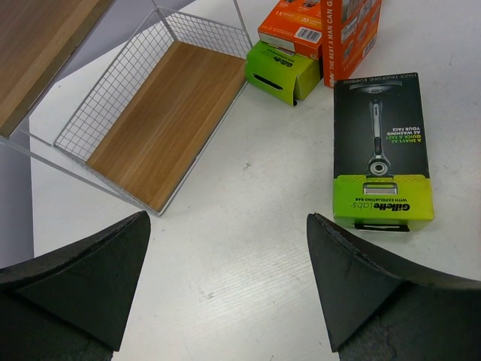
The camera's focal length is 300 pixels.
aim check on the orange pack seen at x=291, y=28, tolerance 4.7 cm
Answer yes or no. No
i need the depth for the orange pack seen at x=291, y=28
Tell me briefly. 40.0 cm or so.
